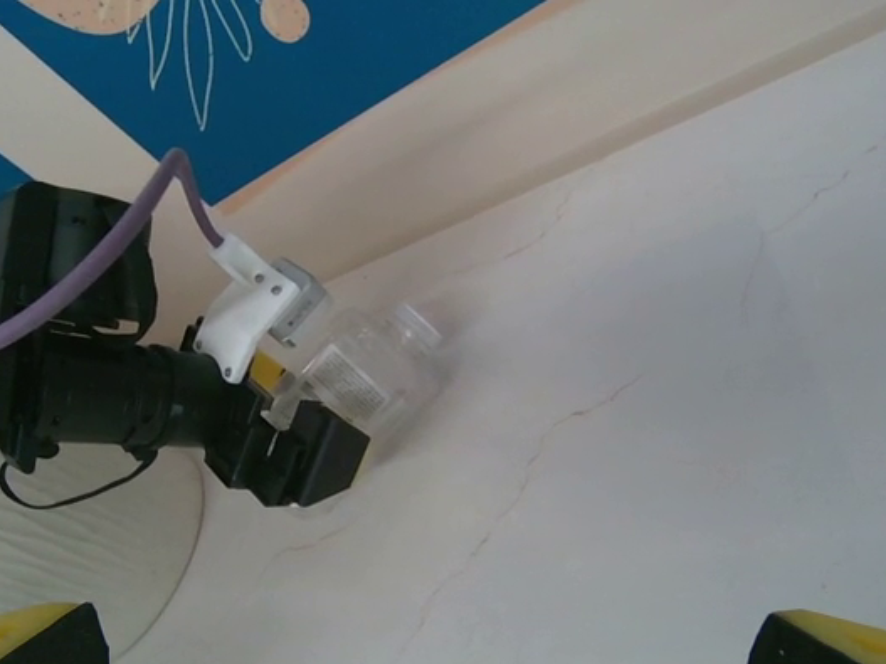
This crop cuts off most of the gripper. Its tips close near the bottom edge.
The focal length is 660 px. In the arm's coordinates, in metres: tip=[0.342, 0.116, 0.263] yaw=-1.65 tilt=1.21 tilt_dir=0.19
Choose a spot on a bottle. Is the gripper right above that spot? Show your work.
Bottle: at (374, 374)
Spot straight below the gripper: below the picture
Offset right in the picture: about -0.178 m
Offset up in the picture: about 0.271 m
Picture right, in the arm's axes = (cos(yaw), sin(yaw)) = (cos(-1.65), sin(-1.65)) = (-0.079, -0.997)
Picture up, in the arm's axes = (-sin(yaw), cos(yaw)) = (0.997, -0.079)
Move = offset right * picture right + offset up * picture up = -0.178 * (-0.079, -0.997) + 0.271 * (0.997, -0.079) = (0.284, 0.156) m
Goal = tip + move = (0.342, 0.116) + (0.284, 0.156) = (0.626, 0.272) m
Length of the move = sqrt(0.284^2 + 0.156^2) = 0.324 m
Lined up (within 0.02 m)? 0.324 >= 0.02, so no
